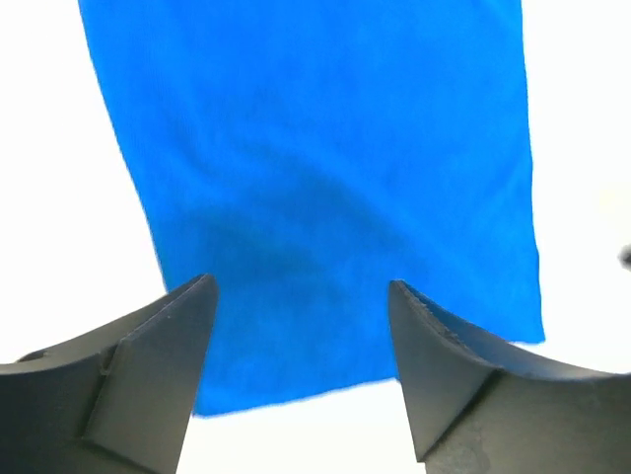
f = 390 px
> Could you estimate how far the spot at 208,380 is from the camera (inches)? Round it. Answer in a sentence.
The z-distance from the camera to the spot at 208,380 is 9 in.
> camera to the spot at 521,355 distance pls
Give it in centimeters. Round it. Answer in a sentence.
Seen from the camera, the spot at 521,355 lies at a depth of 8 cm.
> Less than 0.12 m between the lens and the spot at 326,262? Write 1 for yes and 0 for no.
0
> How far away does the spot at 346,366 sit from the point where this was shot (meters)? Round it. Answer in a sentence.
The depth of the spot at 346,366 is 0.27 m.
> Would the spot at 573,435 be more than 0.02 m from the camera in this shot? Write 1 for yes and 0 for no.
1
